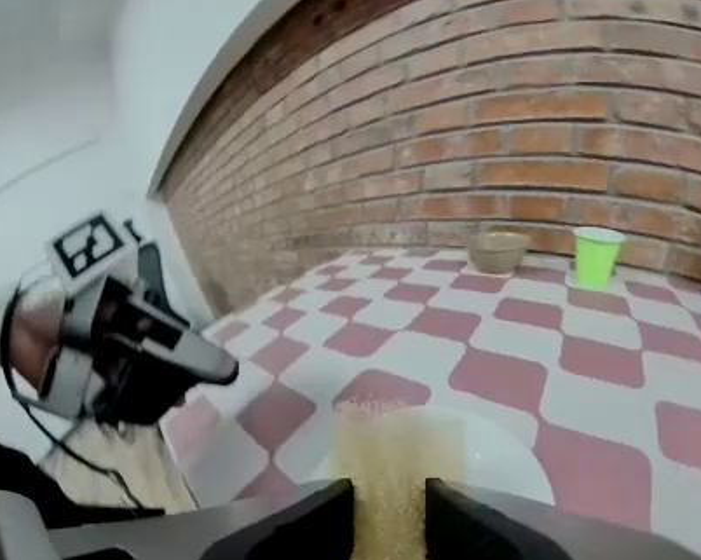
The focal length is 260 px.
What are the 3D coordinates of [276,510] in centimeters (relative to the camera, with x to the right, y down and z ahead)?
(-2.6, 6.8, 6.0)

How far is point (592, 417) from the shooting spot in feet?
0.442

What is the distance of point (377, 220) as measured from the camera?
73.1 centimetres

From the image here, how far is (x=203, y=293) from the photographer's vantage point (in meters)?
2.562

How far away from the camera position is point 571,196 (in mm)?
386

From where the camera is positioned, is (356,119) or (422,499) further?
(356,119)

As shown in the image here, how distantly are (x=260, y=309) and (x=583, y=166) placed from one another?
0.661 metres

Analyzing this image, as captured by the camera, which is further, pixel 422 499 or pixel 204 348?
pixel 204 348

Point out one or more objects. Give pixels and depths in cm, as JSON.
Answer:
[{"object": "yellow sponge", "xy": [389, 494], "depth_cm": 8.8}, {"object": "plate", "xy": [497, 449], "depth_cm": 13.7}]

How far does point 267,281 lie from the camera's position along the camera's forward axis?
1.357 m

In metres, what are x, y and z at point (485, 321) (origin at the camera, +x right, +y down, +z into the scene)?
(0.166, 0.046, 0.297)

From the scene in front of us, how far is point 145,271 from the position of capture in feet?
5.568

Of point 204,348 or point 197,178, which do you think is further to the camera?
point 197,178

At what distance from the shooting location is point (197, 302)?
2.592 metres

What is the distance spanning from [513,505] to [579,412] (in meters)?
0.161

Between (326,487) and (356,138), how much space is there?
74.9cm

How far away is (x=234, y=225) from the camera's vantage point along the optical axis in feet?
4.562

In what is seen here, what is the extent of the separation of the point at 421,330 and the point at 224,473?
265mm
